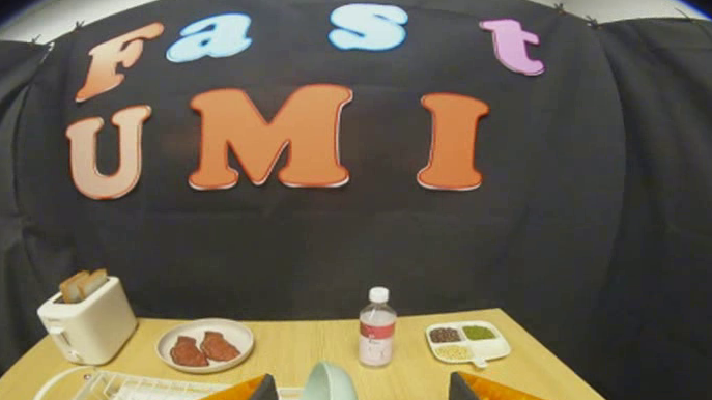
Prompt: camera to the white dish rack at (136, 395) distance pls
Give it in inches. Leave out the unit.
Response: 14.9

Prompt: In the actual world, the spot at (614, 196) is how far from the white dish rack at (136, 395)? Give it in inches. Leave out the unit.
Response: 48.5

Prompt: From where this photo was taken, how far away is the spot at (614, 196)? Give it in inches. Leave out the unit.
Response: 30.3

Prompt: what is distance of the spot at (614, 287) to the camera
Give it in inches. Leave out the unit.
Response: 29.6

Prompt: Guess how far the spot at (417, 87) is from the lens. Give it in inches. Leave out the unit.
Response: 29.1

